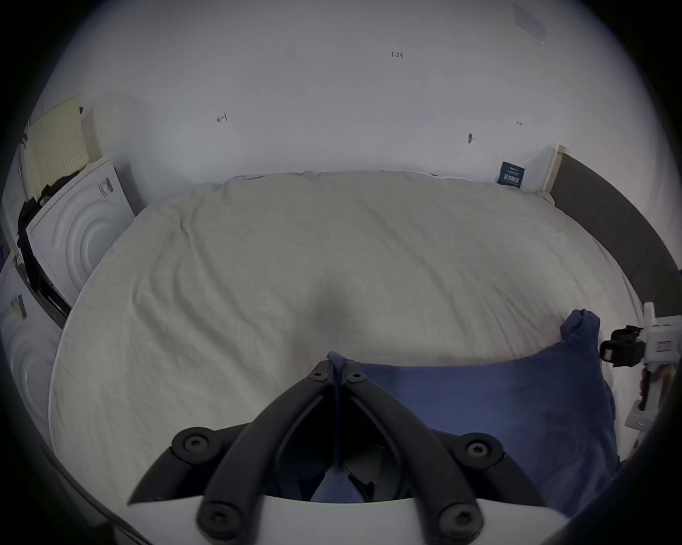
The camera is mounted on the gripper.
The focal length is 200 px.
Distance of the spot at pixel (x=460, y=188) from camera < 29 centimetres? (Y/N)
N
distance from camera to the spot at pixel (x=507, y=224) (cm)?
42.3 centimetres
Work out which of the spot at pixel (x=323, y=131) and the spot at pixel (x=381, y=325) is closer to the camera.
the spot at pixel (x=381, y=325)
